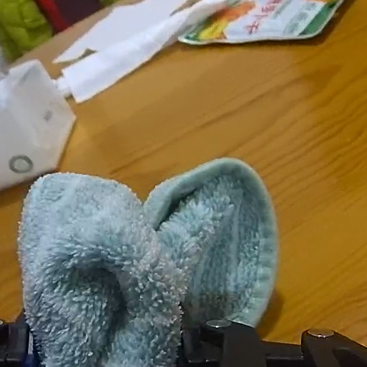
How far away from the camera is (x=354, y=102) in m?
0.29

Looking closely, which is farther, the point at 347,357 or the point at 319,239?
the point at 319,239

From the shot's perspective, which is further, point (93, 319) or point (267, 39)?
point (267, 39)

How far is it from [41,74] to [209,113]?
6.96 inches

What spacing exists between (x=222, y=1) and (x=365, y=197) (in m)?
0.38

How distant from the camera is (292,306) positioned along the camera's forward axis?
0.20 meters

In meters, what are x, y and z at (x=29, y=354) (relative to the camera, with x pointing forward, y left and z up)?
(0.086, 0.031, -0.035)

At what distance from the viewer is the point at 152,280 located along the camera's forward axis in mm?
91

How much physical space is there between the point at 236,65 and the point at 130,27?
0.28m

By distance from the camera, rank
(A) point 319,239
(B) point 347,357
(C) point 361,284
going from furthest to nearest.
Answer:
(A) point 319,239 > (C) point 361,284 > (B) point 347,357

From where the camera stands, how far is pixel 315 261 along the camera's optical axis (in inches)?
8.25

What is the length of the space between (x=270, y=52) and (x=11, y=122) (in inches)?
9.27

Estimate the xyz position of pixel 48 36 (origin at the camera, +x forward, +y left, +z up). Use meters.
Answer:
(1.677, 0.505, 0.573)

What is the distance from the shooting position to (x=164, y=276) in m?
0.09

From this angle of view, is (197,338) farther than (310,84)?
No

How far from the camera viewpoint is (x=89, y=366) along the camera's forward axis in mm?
89

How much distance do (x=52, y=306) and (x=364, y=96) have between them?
0.27 metres

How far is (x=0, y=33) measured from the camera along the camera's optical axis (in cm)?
168.6

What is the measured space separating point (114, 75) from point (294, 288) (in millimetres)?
377

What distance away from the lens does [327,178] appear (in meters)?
0.25

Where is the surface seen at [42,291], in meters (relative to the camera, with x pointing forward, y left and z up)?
(0.088, 0.028, -0.022)

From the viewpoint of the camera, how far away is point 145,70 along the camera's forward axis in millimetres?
491

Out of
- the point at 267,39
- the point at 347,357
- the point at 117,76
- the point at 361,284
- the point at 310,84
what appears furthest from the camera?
the point at 117,76
